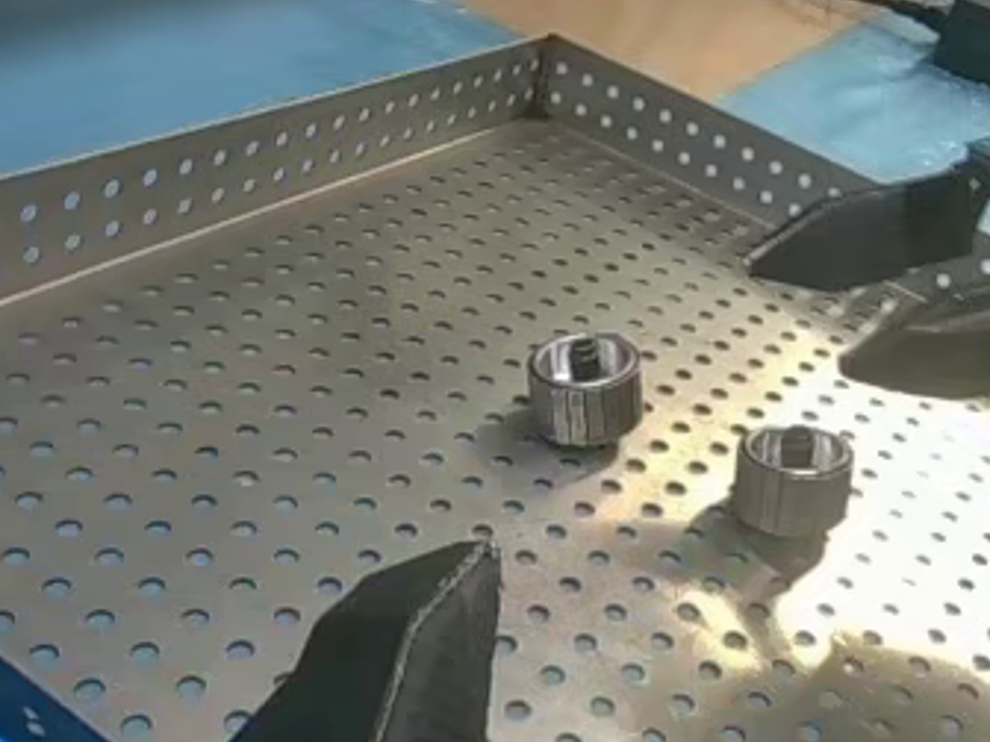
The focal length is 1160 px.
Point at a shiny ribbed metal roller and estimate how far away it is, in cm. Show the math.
Location: (587, 375)
Opposite edges: (581, 338), (591, 447)
Span in the image = sqrt((591 - 581)^2 + (447 - 338)^2) = 109 px
Physical span ≈ 3.3 cm
Distance = focal length * physical span / span in the image = 1160 * 3.3 / 109 = 35.1 cm
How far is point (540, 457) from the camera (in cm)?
34.3
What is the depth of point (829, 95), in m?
0.652
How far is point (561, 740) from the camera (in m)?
0.265
